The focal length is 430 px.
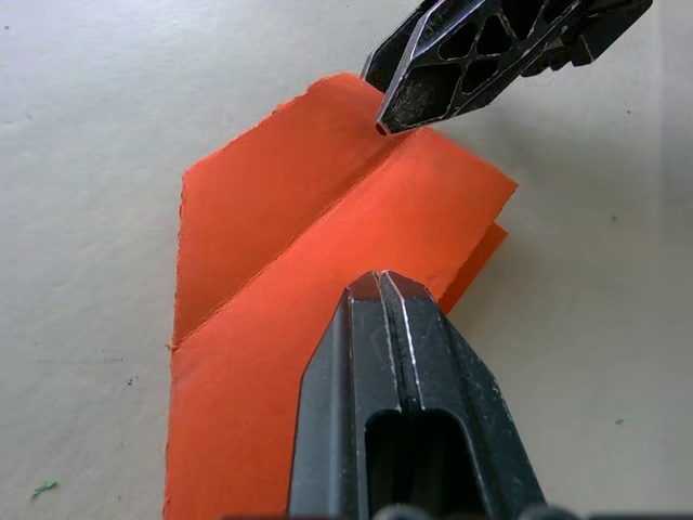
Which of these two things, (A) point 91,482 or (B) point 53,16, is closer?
(A) point 91,482

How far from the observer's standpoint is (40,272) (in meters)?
0.12

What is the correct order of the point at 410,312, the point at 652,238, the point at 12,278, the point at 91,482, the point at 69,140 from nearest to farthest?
the point at 410,312
the point at 91,482
the point at 12,278
the point at 69,140
the point at 652,238

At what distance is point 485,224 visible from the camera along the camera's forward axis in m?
0.12

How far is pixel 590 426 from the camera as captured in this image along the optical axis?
0.398ft

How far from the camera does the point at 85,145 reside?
14.5 cm

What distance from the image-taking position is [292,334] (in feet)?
0.33

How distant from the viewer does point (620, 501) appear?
11.1 centimetres

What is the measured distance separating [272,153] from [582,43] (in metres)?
0.10

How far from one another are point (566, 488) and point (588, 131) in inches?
6.20

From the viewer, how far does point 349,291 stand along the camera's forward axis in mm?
87

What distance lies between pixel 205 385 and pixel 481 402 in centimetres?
6.1

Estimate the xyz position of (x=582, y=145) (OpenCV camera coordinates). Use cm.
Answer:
(10.6, -5.1, 19.1)

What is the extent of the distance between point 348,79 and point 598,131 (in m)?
0.13

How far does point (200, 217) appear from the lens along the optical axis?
12.0 centimetres

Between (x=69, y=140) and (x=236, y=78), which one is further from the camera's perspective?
(x=236, y=78)

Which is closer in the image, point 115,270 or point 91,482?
point 91,482

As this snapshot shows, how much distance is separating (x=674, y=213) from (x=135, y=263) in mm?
205

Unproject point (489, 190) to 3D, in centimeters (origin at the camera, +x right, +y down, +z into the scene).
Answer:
(4.3, -2.0, 12.7)

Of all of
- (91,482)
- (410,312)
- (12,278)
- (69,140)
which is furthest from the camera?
(69,140)

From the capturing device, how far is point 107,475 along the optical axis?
0.309ft

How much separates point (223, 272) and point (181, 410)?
0.04 m

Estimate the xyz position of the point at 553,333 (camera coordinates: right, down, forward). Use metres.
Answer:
(0.066, 0.024, 0.135)
